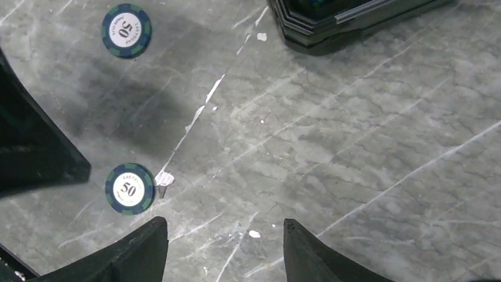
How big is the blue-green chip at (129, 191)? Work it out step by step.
Real size ~ 4.0 cm
Opposite edges: (129, 163), (129, 214)
Apparent size = 214 - 163 = 51 px
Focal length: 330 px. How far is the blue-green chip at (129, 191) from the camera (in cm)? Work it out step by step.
Depth = focal length * real size / apparent size = 330 * 4.0 / 51 = 25.9 cm
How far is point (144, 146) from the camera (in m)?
0.26
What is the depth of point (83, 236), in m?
0.27
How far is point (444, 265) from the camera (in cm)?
22.5
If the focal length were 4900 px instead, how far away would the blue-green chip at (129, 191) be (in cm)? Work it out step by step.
Depth = focal length * real size / apparent size = 4900 * 4.0 / 51 = 384.3 cm
